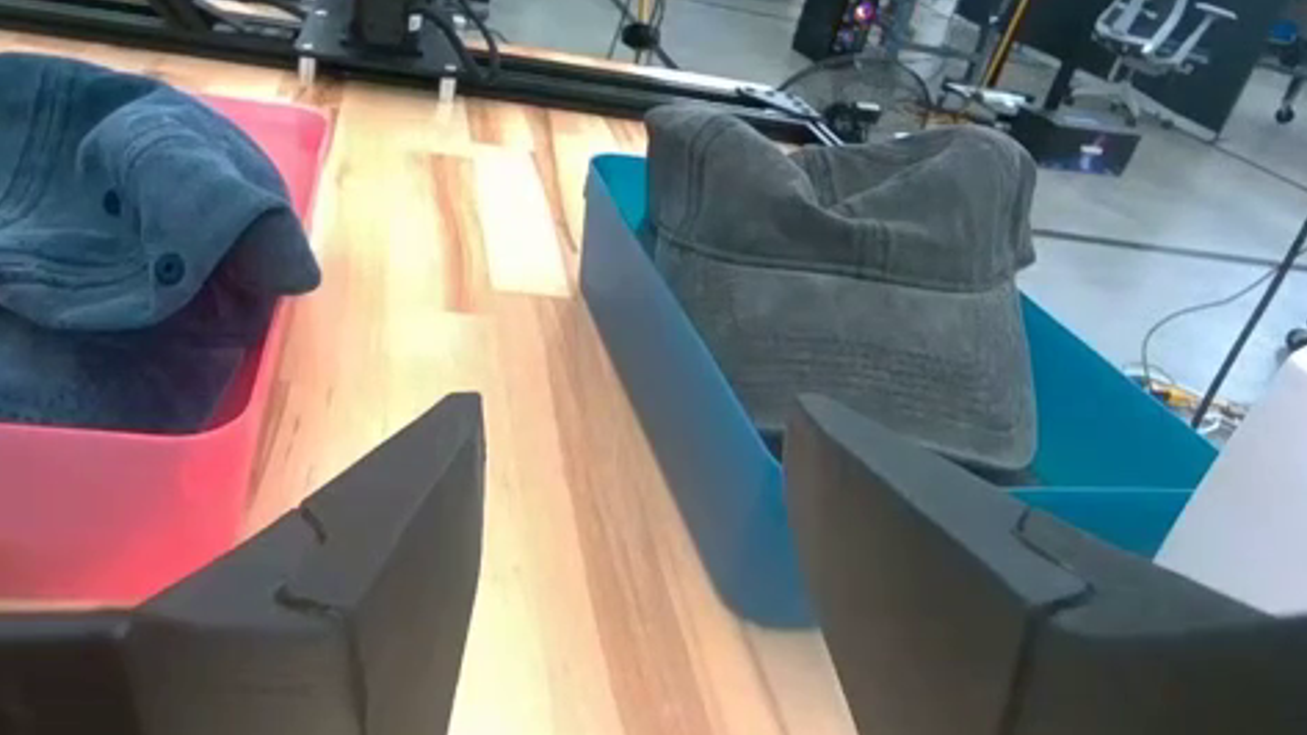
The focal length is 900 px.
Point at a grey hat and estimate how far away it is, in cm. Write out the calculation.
Position in the image: (838, 255)
Edge pixels: (664, 276), (1017, 301)
Apparent span = √((1017 - 664)² + (301 - 276)²) = 354 px
Physical span ≈ 13.7 cm
Depth = focal length · physical span / apparent span = 900 · 13.7 / 354 = 34.8 cm
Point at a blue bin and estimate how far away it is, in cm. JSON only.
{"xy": [1123, 462], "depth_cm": 33.8}
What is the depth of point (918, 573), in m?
0.075
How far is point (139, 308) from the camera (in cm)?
28.9
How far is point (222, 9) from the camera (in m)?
0.711
